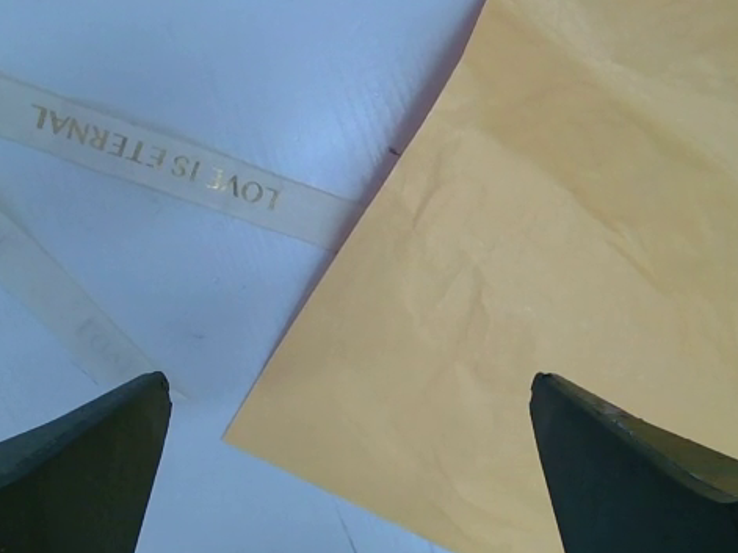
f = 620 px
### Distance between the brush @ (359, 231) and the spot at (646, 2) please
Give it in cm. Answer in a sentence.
I don't see a brush.

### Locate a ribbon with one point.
(157, 162)

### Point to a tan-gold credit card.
I can't answer that: there isn't a tan-gold credit card in the photo.

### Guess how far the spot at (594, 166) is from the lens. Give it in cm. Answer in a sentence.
Its depth is about 30.5 centimeters.

